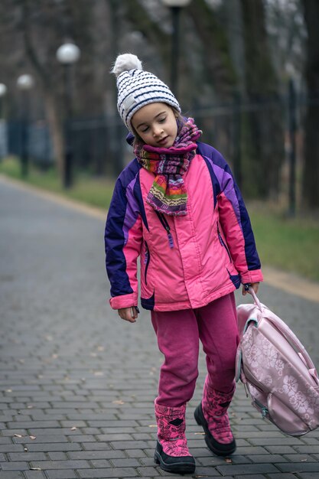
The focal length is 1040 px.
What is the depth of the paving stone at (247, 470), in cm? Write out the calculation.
Edges: (218, 470), (276, 468)
Actual size ~ 23.1 cm
Size in pixels = sqrt((276 - 218)**2 + (470 - 468)**2) = 58 px
Depth = focal length * actual size / size in pixels = 1040 * 23.1 / 58 = 414.2 cm
